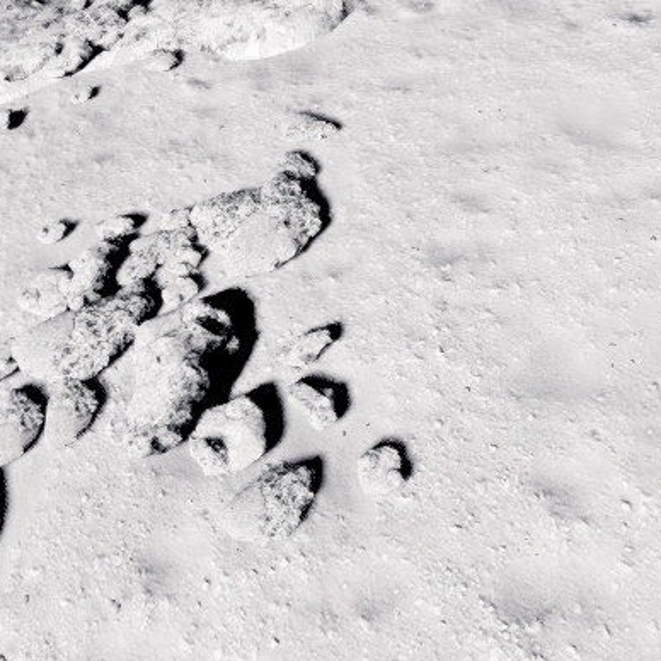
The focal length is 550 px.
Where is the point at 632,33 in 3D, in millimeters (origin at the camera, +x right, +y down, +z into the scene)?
(4941, -4798, 9418)

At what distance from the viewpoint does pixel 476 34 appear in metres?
10.5

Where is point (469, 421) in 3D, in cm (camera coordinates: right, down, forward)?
(151, 101, 586)

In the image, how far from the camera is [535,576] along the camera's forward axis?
15.8ft

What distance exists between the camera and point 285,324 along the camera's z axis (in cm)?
720

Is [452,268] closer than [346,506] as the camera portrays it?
No

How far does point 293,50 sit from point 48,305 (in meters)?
7.18

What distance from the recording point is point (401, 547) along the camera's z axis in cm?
522

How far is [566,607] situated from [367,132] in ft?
24.7

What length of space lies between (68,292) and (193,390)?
3.07 m

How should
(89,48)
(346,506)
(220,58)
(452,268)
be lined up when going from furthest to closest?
(89,48), (220,58), (452,268), (346,506)

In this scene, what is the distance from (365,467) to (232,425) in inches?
64.2

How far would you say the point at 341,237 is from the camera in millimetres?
7940

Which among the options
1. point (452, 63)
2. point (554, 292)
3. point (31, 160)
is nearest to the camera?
point (554, 292)

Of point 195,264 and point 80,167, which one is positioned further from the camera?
point 80,167

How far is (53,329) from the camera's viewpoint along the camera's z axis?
7.66 meters

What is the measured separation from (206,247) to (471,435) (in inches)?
191

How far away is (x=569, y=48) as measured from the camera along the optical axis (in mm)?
9533

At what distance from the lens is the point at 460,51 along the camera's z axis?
33.5ft

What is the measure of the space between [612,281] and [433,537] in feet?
12.2

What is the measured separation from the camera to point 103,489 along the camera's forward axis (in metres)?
6.31

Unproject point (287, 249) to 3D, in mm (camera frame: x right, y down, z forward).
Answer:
(-604, -1090, 7733)
